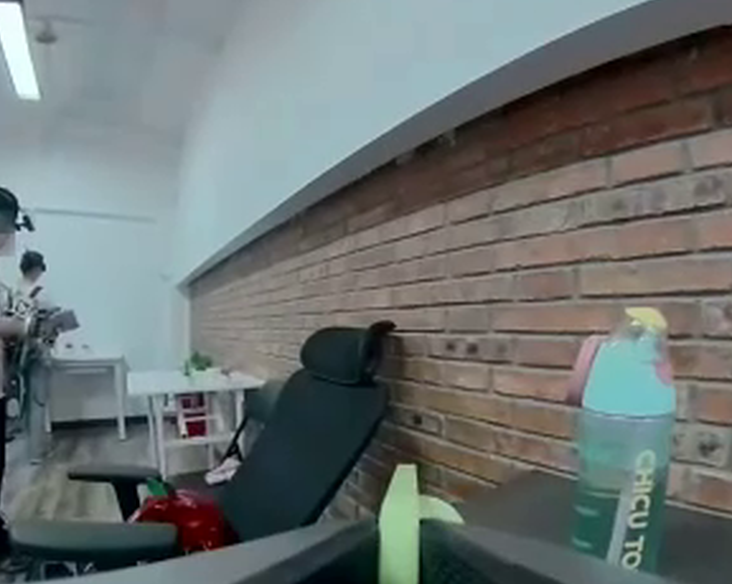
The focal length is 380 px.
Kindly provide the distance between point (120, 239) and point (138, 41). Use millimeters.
1958
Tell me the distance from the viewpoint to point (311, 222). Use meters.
1.427
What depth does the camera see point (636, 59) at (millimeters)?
487
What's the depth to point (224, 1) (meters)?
2.230
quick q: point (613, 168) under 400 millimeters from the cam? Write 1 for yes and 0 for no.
0
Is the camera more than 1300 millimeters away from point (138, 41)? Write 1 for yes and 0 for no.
1
